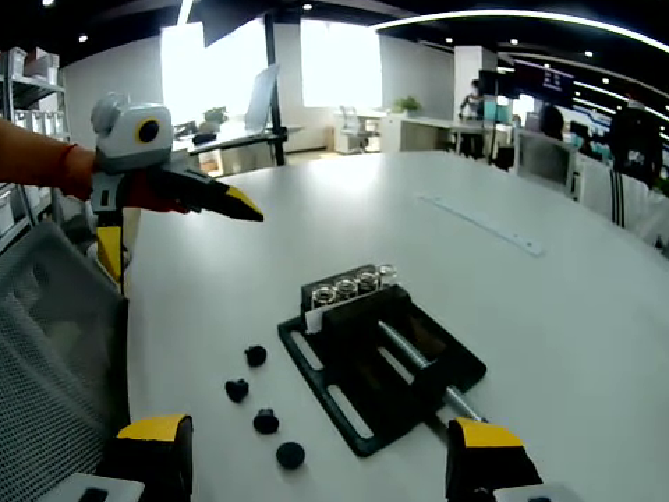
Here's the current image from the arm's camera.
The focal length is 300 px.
| range to the surface at <181, 221> | 20.8in |
| the surface at <291, 85> range from camera | 164.8in |
| sensor-to-surface at <411, 253> distance | 16.0in |
| range offset the surface at <296, 48> behind the surface at <77, 304> | 145.6in |
| estimated 3D distance, the surface at <411, 253> to the surface at <227, 75> | 169.6in |
| range to the surface at <416, 225> | 19.4in |
| depth to the surface at <227, 75> | 138.0in |
| line length the surface at <181, 221> to the surface at <296, 48> | 185.0in |
